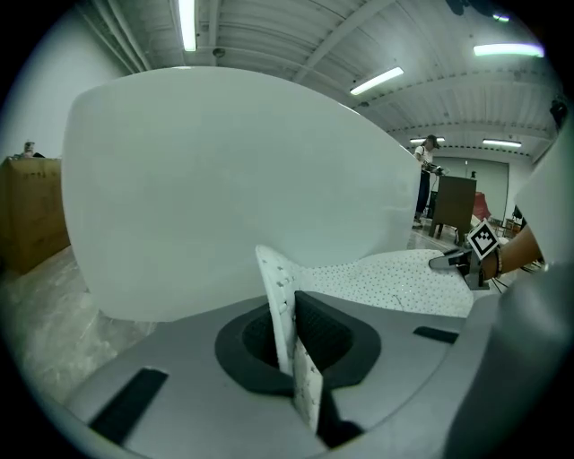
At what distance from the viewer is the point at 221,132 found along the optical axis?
20.3 cm

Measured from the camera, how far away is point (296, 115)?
0.244m

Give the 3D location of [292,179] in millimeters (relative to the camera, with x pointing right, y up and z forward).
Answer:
(7, 100, 284)

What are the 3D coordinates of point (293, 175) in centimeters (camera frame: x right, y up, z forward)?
(0.9, 11.0, 28.2)

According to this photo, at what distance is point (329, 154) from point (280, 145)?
12.9 centimetres

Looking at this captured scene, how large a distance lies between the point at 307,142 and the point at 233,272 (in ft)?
1.104

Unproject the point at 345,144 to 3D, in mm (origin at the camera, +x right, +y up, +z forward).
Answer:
(149, 217, 313)

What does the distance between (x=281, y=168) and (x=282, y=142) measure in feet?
0.180

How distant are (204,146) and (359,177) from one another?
39.5 cm

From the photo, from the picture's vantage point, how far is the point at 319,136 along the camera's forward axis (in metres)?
0.279

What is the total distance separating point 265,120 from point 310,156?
0.404ft

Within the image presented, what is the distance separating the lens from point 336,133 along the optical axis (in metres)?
0.293

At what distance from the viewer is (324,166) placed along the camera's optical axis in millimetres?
306

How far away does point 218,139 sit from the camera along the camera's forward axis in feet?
0.671

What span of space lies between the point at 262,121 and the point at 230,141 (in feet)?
0.248

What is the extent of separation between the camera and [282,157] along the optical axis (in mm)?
262

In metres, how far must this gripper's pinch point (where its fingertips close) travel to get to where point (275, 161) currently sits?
0.240

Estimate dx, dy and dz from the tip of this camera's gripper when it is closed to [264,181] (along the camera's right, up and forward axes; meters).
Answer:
(-0.060, 0.143, 0.152)

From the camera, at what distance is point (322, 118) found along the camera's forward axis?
0.268 m

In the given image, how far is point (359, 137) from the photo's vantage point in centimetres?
32.4
